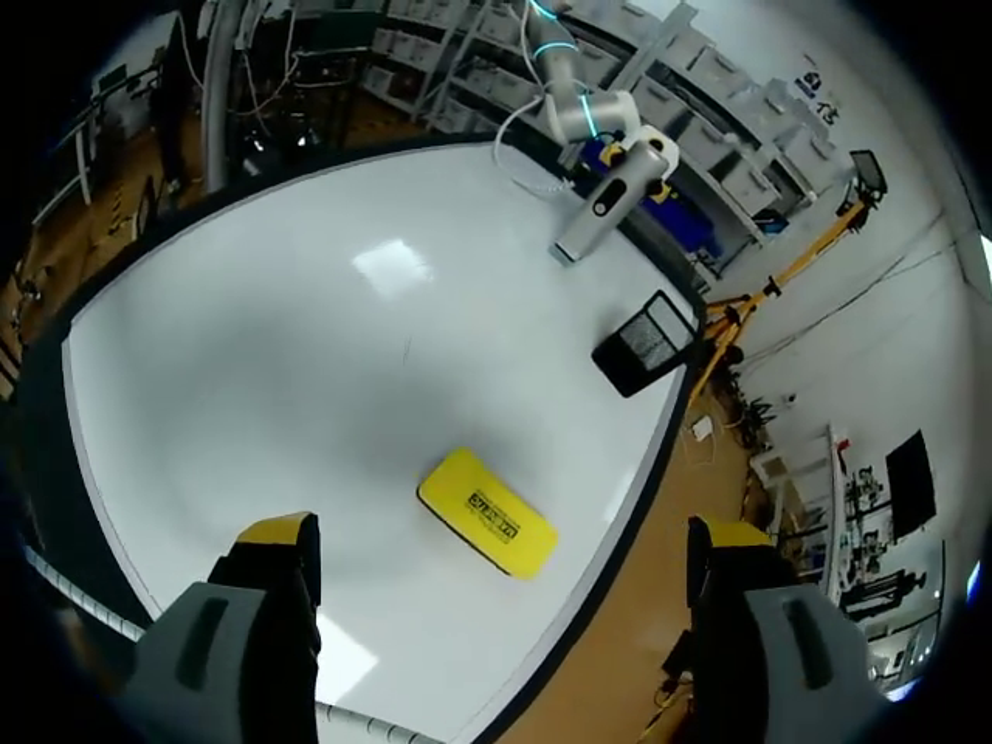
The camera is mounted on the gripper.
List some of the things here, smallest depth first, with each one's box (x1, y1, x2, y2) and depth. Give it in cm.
yellow whiteboard eraser: [417, 448, 558, 578]; 22.4 cm
gray storage bin: [721, 160, 780, 215]; 105.2 cm
gray storage bin: [677, 115, 733, 170]; 107.2 cm
gray storage bin: [437, 98, 476, 133]; 180.3 cm

